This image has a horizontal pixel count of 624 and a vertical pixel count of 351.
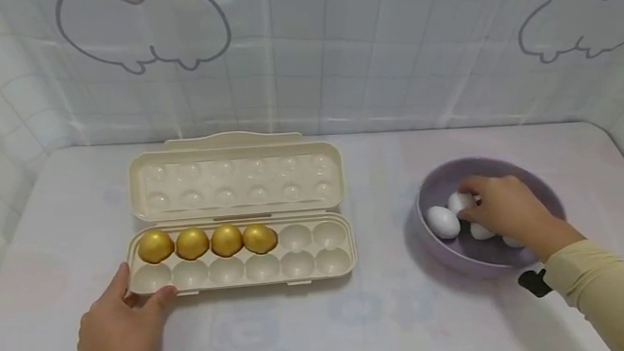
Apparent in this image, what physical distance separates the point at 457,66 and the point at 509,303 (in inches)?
15.55

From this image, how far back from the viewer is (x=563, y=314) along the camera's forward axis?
1.802 ft

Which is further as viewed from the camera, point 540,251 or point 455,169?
point 455,169

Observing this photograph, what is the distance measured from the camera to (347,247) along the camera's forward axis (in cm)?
61.1

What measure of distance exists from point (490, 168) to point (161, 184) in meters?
0.482

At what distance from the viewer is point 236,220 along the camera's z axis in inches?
24.74

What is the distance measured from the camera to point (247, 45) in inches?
25.01

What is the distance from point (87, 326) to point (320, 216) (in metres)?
0.316

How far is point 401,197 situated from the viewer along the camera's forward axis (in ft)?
2.331

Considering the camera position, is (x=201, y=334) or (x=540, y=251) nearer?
(x=540, y=251)

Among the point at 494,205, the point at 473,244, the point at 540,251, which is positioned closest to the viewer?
the point at 540,251

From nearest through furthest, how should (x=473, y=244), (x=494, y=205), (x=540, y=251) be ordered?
(x=540, y=251) < (x=494, y=205) < (x=473, y=244)

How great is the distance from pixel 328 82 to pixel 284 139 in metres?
0.128

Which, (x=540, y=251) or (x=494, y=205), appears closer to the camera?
(x=540, y=251)

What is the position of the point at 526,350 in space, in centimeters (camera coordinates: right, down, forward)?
(27.2, 24.5, 52.2)

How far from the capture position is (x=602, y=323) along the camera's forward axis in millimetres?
393

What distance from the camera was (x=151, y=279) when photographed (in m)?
0.588

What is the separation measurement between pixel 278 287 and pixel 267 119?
0.325 meters

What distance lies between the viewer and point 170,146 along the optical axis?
2.114 feet

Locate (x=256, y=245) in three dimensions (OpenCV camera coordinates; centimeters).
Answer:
(-7.7, 10.7, 60.2)

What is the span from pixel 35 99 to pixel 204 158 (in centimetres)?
28.7

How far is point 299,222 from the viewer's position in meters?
0.625

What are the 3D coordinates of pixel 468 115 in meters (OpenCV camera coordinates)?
(0.283, -0.120, 0.786)
